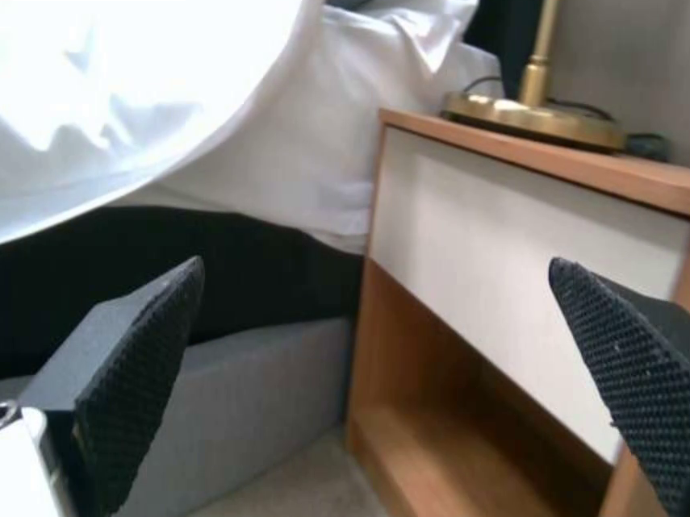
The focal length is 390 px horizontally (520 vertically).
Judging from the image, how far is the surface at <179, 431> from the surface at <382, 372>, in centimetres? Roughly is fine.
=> 30
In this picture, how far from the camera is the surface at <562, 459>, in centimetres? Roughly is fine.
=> 60
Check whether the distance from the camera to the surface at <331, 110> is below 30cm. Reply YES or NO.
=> NO
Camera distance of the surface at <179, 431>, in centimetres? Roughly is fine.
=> 46
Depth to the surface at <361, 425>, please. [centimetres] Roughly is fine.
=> 59
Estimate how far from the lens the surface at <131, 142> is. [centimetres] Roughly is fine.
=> 29
